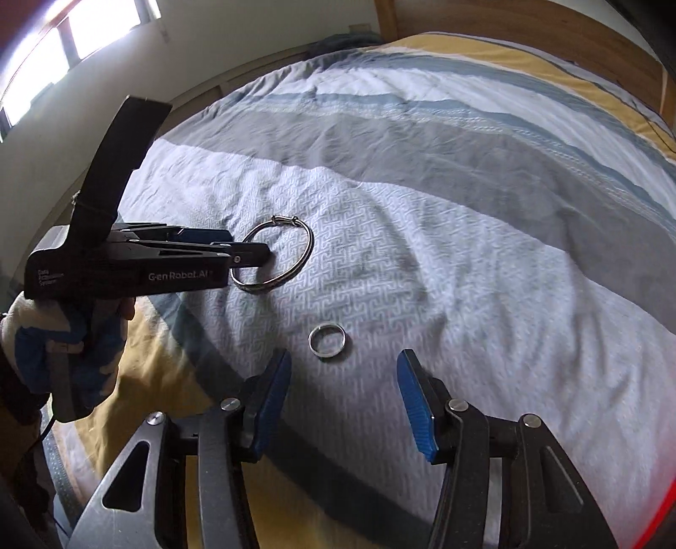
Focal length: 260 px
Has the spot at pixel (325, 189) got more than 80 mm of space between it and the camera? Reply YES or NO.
YES

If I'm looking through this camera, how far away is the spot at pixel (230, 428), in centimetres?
About 6.7 cm

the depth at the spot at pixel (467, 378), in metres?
About 0.112 m

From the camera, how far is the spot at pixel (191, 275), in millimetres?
About 114 mm

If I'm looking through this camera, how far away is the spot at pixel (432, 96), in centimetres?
About 32.8 cm

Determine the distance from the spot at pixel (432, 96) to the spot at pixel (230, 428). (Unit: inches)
About 18.9 in

